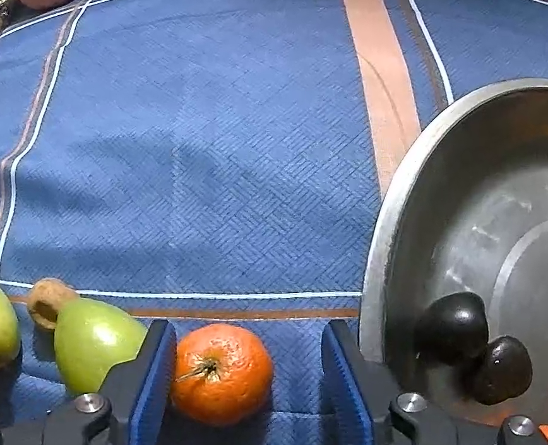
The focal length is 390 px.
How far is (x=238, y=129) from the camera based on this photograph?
0.575 ft

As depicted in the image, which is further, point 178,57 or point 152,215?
point 178,57

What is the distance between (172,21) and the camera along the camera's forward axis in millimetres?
216

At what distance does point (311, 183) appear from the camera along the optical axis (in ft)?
0.529

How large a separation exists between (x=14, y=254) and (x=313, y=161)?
6.07 inches

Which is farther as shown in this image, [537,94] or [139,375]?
[537,94]

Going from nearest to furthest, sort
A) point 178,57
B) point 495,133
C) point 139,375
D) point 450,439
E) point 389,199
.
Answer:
point 450,439
point 139,375
point 389,199
point 495,133
point 178,57

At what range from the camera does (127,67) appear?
0.204m

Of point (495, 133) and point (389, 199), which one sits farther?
point (495, 133)

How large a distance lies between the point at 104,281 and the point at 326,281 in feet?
0.310

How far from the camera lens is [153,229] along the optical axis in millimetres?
162

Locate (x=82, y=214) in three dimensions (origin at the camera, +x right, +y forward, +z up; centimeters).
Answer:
(-9.2, 17.1, 0.4)

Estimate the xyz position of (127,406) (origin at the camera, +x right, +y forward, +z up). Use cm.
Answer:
(-3.1, 7.3, -4.0)

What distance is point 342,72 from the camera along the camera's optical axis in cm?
18.3

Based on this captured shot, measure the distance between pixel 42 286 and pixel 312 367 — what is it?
0.113m

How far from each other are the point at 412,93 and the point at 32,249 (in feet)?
0.665

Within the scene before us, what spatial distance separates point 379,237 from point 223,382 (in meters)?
0.068

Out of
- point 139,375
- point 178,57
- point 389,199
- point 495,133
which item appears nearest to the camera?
point 139,375

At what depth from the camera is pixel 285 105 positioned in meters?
0.178

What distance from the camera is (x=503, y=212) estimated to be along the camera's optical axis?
0.506 feet

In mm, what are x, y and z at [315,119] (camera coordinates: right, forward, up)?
(19, 173, 47)

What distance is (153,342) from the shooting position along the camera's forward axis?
0.100 meters
